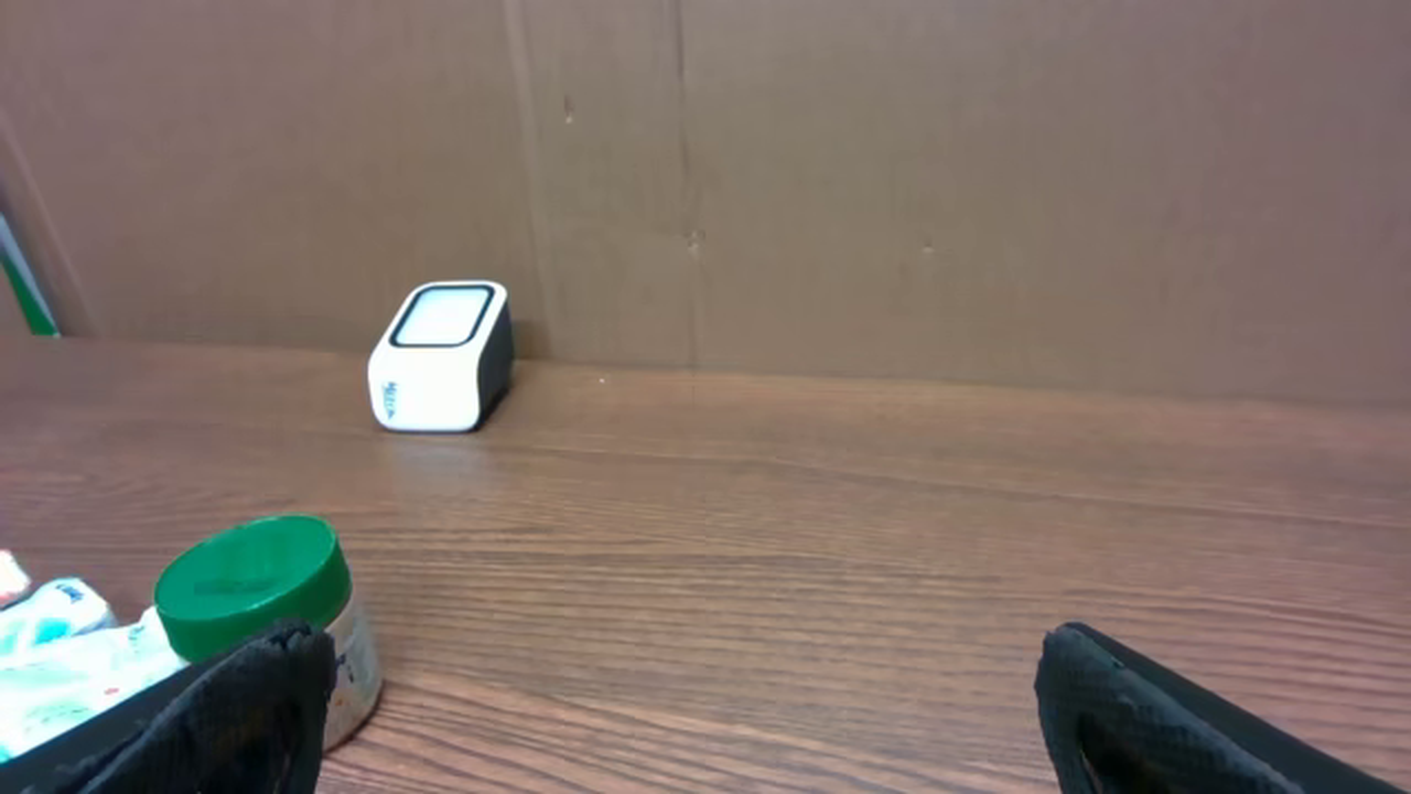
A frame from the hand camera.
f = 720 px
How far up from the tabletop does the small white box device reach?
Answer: 9 centimeters
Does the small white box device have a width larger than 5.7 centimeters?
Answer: Yes
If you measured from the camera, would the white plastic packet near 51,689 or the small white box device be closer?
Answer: The white plastic packet
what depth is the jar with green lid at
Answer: 27 centimeters
